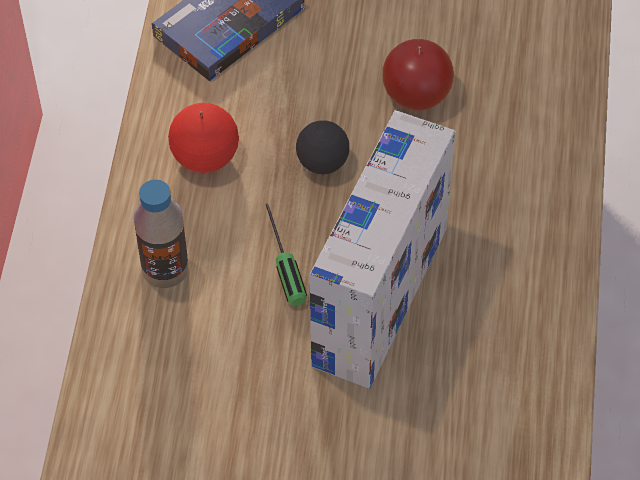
How far away does the box at (x=380, y=249) sit from the point where this was shot? Report lengths in centimeters. Just the number.
171
How far does the camera sit from the screwdriver at (x=289, y=272)? Report lengths in centimeters. Just the number.
188
Let me know the depth of the bottle at (x=160, y=236). Report lengths in centimeters. Just the number.
182
From the camera's point of view, is the ball at (x=322, y=147) more than 89 centimetres away? True or false?
True
Which one is closer to the lens, the surface at (x=370, y=366) or the surface at (x=37, y=443), in this image?
surface at (x=370, y=366)
Distance of the surface at (x=218, y=145) from the lens? Report lengths in centimeters. Just the number.
193
